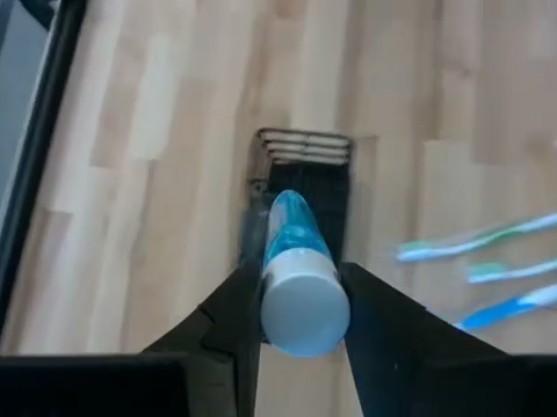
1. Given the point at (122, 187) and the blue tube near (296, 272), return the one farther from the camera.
point at (122, 187)
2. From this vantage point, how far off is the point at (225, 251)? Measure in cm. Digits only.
37.2
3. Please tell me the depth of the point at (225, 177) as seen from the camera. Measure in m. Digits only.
0.386
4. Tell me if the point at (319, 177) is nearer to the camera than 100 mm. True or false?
false
